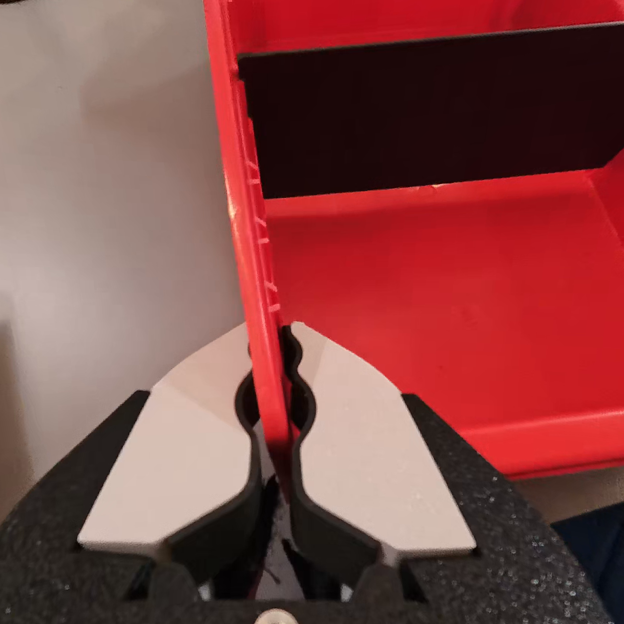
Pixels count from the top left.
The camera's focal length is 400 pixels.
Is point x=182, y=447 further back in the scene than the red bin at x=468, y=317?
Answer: Nope
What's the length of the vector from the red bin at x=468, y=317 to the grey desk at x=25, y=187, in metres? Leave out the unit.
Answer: 0.250
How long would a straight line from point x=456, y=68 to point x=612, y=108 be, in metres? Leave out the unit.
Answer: 0.084
